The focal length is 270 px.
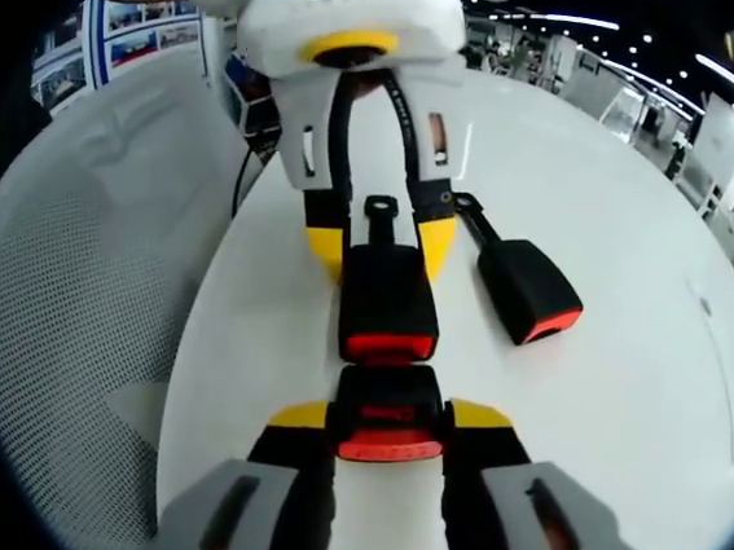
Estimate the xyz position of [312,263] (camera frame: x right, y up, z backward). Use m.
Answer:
(-0.039, 0.008, -0.195)

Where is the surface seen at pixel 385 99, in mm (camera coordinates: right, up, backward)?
(34, 373, -492)

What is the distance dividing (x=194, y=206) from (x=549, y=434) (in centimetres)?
32.1

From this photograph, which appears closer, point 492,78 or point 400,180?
point 400,180

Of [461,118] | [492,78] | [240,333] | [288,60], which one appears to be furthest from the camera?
[492,78]

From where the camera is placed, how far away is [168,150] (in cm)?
17.6

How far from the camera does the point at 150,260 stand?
16.4 centimetres

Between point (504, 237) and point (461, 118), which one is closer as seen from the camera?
point (461, 118)

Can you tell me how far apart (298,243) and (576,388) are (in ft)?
0.74

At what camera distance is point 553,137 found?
423 mm

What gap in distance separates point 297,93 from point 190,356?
0.17m

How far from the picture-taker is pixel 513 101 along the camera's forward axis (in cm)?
61.7

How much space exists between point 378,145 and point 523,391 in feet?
1.03

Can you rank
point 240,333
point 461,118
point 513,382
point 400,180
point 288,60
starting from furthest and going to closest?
point 400,180
point 240,333
point 513,382
point 461,118
point 288,60

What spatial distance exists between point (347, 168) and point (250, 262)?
0.11 metres

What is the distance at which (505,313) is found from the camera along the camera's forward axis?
15.4 centimetres

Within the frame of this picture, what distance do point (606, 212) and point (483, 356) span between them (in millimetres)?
303

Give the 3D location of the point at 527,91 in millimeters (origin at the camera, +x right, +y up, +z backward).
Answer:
(700, 831, -856)

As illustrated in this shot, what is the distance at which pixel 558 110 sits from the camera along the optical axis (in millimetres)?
676

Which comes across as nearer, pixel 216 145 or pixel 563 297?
pixel 563 297

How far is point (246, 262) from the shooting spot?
197mm

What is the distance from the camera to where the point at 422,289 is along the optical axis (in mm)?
145

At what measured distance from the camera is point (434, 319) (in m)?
0.13
